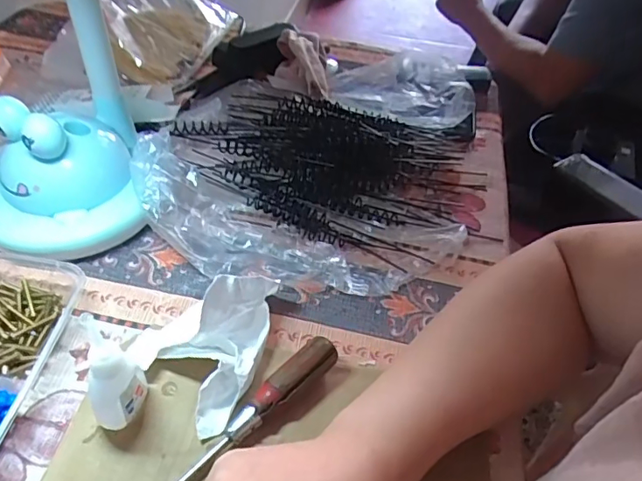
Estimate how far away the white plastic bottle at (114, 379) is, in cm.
28.5
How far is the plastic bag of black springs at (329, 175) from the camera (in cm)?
47.6
